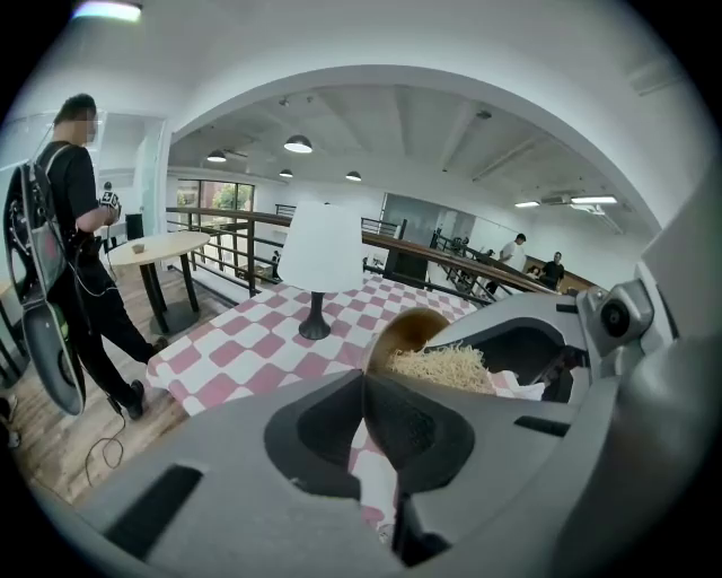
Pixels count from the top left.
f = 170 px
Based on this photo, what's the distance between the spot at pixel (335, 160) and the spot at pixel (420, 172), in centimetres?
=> 296.8
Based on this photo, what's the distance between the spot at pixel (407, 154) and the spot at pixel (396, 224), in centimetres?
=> 243.7
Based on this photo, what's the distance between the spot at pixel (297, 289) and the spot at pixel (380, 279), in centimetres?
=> 51.1
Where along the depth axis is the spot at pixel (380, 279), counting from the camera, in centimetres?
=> 103.1
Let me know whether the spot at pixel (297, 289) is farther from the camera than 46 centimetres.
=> yes
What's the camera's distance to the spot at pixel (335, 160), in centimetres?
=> 521.0
